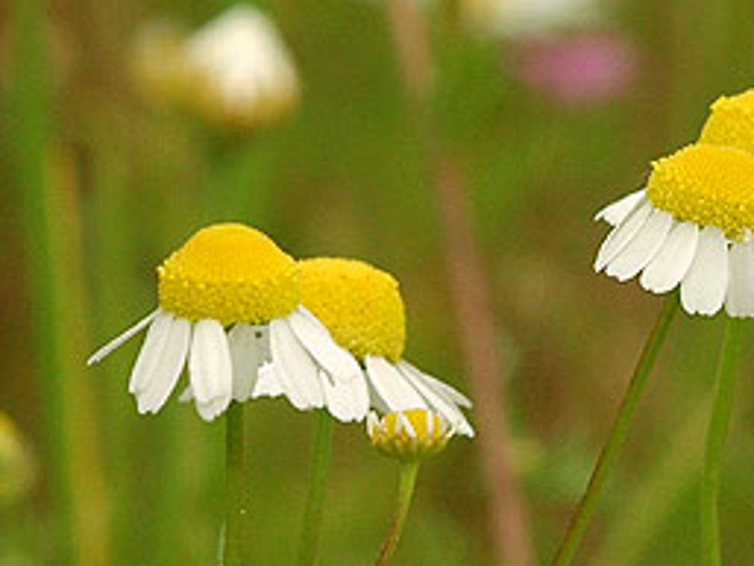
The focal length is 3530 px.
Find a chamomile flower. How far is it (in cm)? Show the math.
Location: (230, 326)
Opposite edges: (101, 347), (350, 356)
Size in pixels = sqrt((350 - 101)^2 + (356 - 347)^2) = 249 px
Real size ≈ 1.4 cm
Depth = focal length * real size / size in pixels = 3530 * 1.4 / 249 = 19.8 cm
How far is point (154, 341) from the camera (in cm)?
19.3
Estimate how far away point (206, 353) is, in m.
0.19
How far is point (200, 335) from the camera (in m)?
0.19
